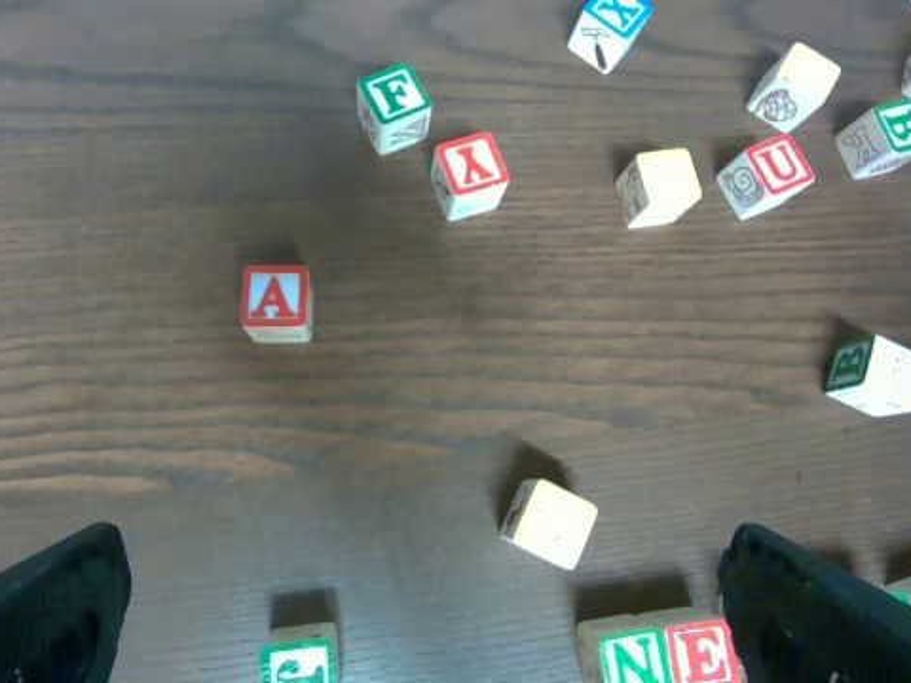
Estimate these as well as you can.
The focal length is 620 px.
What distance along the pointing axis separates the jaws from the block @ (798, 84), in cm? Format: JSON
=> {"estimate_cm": 30.0}
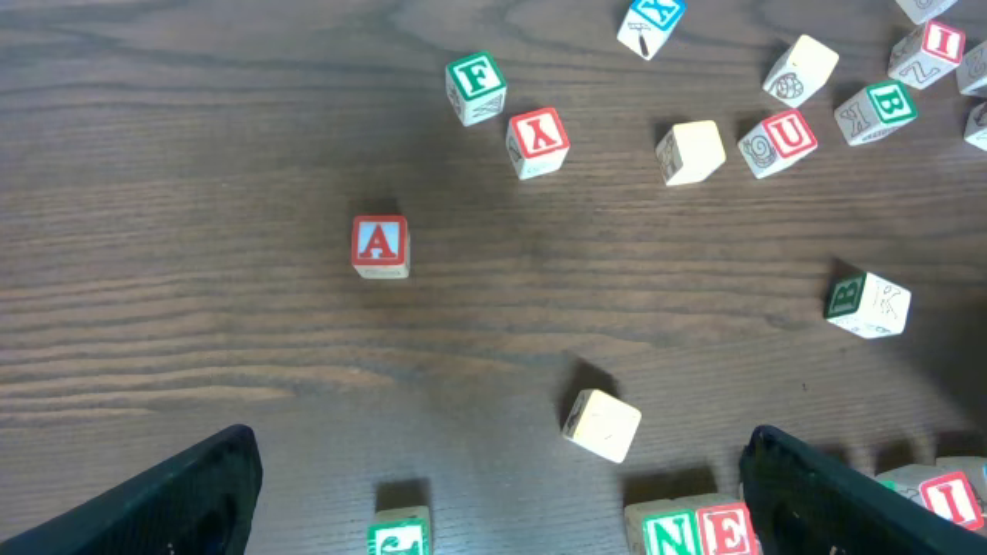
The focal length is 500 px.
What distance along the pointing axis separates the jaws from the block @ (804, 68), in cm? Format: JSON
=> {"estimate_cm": 30.0}
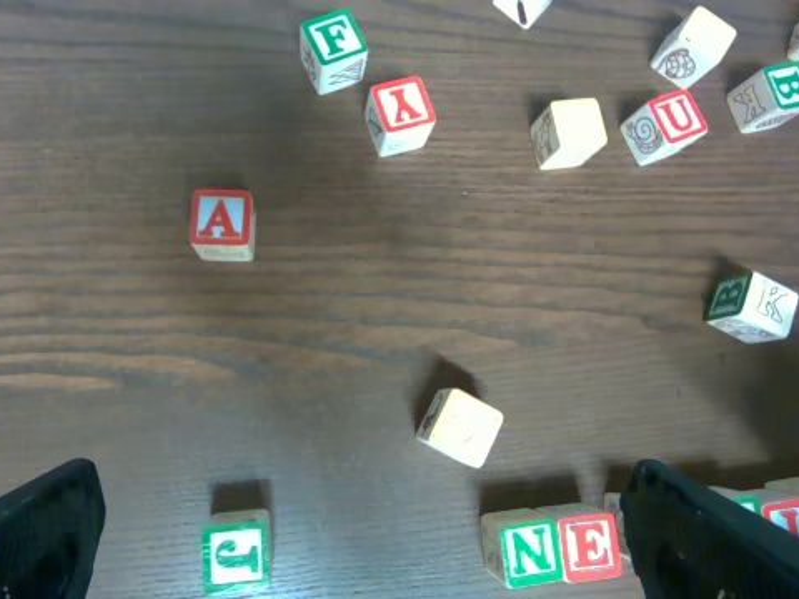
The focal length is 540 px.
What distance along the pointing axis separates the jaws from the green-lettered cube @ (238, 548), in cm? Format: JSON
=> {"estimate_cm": 10.1}
